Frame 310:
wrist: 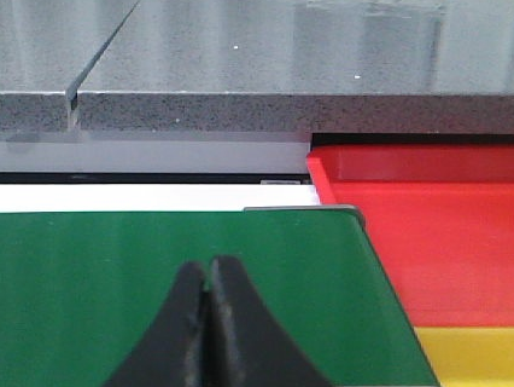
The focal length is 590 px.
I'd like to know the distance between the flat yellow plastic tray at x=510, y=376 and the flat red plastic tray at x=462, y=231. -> Roughly 164 millimetres
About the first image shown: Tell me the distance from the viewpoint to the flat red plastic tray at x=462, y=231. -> Roughly 510 millimetres
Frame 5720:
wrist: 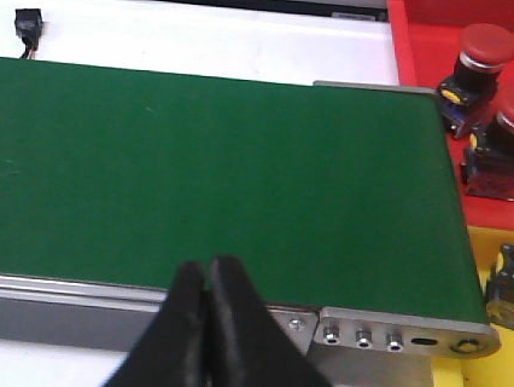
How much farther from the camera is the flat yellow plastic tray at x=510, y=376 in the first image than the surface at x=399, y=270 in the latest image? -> 69 millimetres
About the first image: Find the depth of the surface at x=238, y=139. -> Roughly 557 millimetres
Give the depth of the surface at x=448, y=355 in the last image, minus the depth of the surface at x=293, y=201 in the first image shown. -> -257 millimetres
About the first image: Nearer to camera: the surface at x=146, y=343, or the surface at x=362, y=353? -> The surface at x=146, y=343
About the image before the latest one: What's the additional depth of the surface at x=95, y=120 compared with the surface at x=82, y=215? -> Roughly 144 millimetres
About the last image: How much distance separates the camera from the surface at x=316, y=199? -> Roughly 317 millimetres
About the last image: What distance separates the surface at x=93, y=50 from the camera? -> Roughly 479 millimetres
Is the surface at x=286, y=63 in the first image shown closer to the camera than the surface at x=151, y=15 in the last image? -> No
